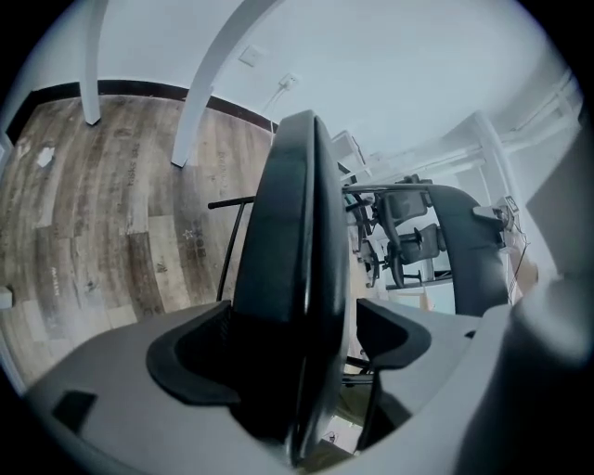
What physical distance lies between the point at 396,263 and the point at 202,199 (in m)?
1.78

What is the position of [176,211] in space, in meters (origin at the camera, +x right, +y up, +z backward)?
(-0.439, 0.088, -0.425)

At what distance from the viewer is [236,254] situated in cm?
56.9

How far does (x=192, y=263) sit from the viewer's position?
0.44 m

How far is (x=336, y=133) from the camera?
3.504 feet

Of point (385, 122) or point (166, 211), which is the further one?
point (385, 122)

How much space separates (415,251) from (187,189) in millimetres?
2330

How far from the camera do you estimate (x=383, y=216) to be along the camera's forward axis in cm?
113.6

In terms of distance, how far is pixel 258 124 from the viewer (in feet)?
2.64

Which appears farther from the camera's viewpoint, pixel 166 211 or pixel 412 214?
pixel 412 214

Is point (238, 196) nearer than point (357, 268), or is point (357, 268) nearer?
point (238, 196)

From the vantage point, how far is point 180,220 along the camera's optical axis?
0.43 metres

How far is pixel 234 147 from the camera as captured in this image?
26.02 inches

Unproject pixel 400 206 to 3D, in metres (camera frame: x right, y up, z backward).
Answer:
(1.264, 0.350, -1.431)

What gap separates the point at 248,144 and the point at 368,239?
2.00 metres

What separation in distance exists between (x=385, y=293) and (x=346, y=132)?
8.420 ft

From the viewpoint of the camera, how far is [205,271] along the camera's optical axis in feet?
1.53

